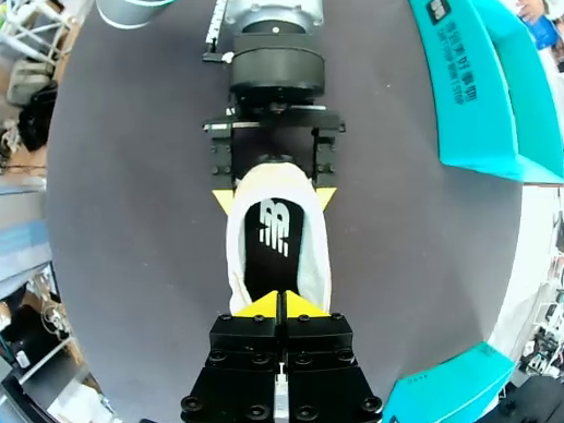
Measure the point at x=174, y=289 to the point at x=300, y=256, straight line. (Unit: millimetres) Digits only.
176
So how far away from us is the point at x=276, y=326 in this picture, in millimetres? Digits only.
85
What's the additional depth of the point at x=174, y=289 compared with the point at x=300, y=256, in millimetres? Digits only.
37
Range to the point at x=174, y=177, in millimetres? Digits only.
255
